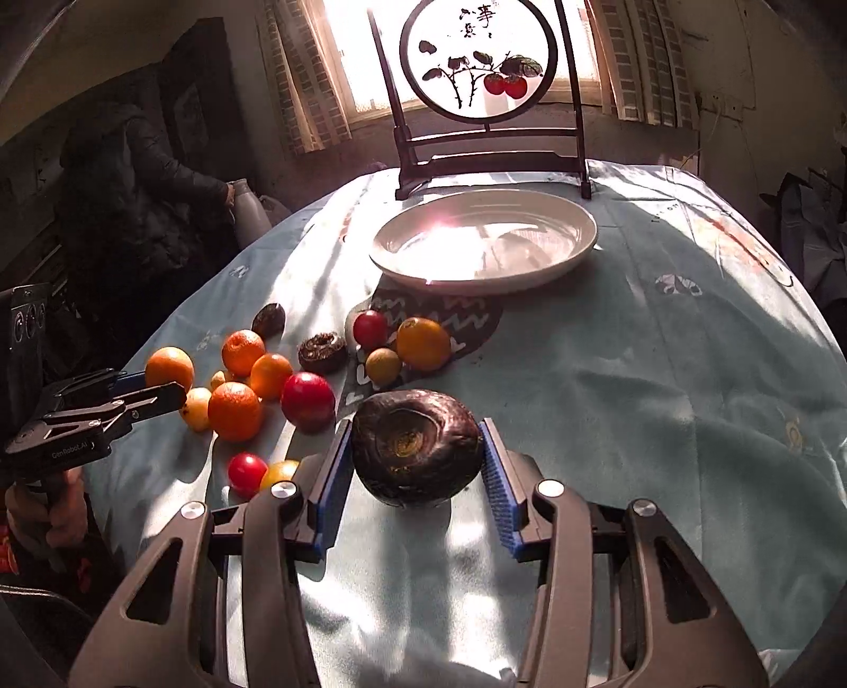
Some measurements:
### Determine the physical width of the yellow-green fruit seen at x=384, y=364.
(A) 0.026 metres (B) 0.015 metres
A

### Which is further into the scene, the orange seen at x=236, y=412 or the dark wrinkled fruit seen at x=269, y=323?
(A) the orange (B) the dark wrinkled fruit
B

